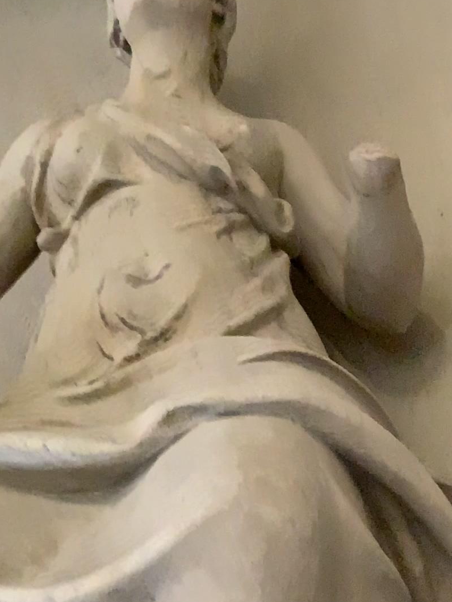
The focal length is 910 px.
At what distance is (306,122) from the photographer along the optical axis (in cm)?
300

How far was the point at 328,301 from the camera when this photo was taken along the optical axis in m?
2.43

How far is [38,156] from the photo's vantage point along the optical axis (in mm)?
2338

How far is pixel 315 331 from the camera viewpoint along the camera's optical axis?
8.17 ft

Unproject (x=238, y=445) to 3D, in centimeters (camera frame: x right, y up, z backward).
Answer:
(2, -18, -114)

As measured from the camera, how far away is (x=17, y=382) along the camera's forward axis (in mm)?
1866

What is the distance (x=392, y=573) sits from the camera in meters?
1.25

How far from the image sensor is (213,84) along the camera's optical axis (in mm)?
3146

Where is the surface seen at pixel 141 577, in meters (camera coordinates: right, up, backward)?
(-0.10, -0.32, -1.02)

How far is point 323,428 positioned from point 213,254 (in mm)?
804

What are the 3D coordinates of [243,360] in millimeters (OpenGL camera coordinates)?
(28, -98, -1496)

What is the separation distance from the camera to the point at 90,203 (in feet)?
7.07

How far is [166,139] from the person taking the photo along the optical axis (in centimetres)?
216
